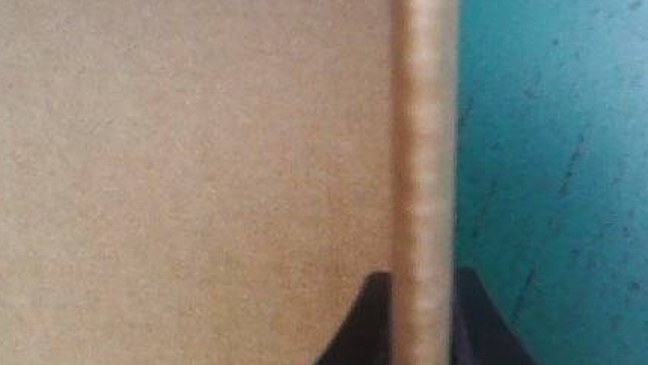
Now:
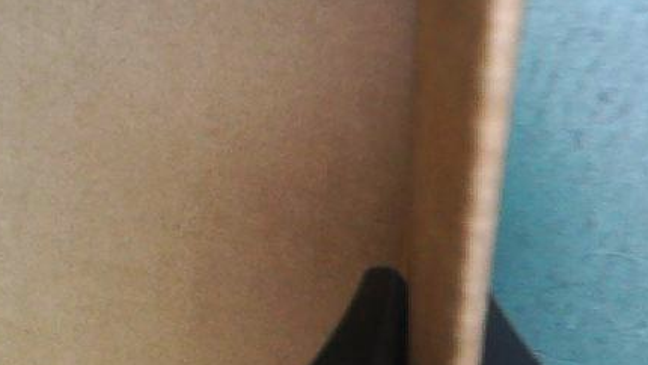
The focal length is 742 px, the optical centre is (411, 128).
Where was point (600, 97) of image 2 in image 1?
[630, 288]
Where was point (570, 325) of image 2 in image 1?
out of view
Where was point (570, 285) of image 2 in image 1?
out of view
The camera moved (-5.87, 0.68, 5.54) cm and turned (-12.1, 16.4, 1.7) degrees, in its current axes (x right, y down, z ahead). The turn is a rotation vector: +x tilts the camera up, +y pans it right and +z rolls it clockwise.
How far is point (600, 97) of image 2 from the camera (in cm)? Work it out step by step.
Same point in image 1: (630, 288)
Lens distortion: small
With the camera's turn undone = (630, 288) rotated by (12.1, -16.4, -1.7) degrees = (411, 122)
Parallax in x = 411 - 600 = -189 px
Pixels from centre = 411 - 411 = 0 px
Depth = (focal length · move right - pixels from centre · move ahead) / parallax = (742 · (-5.87) - 0 · 5.54) / (-189) = (-4355.54 - 0) / (-189) = -4355.54 / (-189) = 23.0 cm
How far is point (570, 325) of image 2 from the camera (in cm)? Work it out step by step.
Same point in image 1: out of view, so can't triangulate
Depth ≈ 23.4 cm
